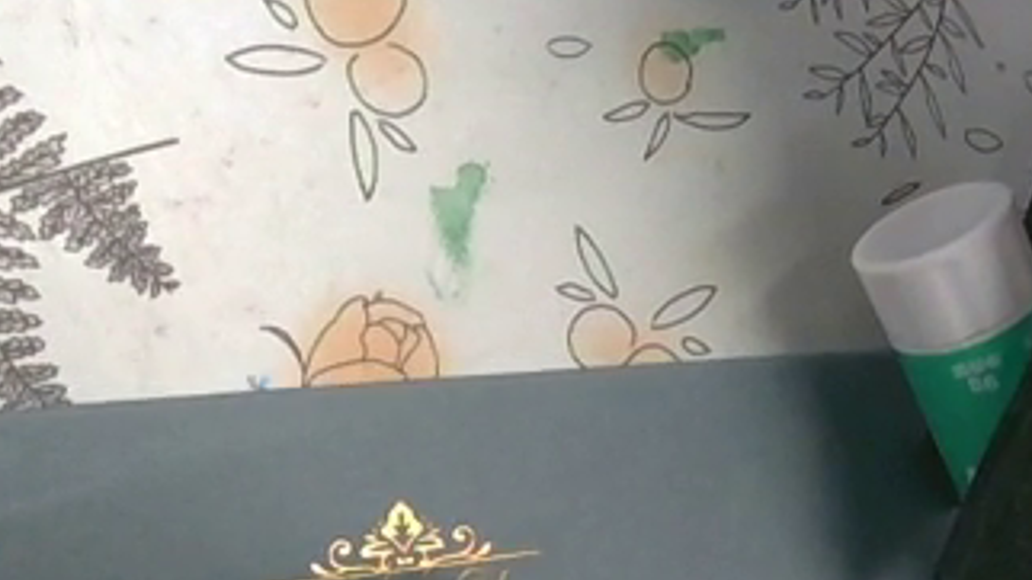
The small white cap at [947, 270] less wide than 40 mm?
yes
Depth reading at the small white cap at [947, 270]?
roughly 147 mm
